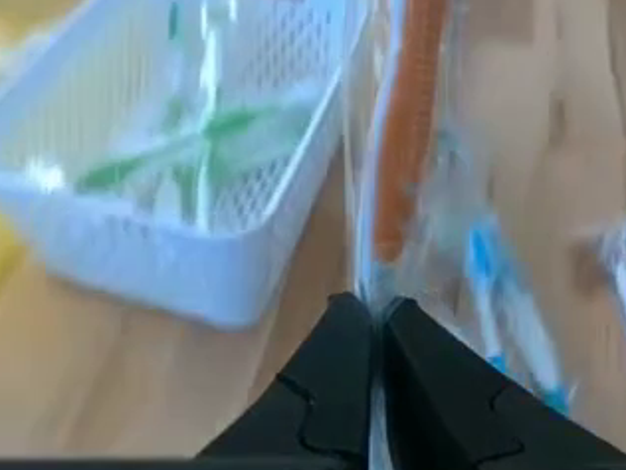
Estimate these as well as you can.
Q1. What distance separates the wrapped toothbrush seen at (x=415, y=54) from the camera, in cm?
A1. Maybe 10.2 cm.

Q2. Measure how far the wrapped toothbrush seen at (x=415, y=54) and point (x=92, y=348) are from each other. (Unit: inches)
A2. approx 9.9 in

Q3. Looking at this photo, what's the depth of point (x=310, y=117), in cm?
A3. About 37.7 cm from the camera.

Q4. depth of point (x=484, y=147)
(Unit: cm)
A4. Point (x=484, y=147) sits about 39.8 cm away.

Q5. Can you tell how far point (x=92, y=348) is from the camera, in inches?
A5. Roughly 12.1 in from the viewpoint.

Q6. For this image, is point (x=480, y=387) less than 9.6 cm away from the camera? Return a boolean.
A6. true

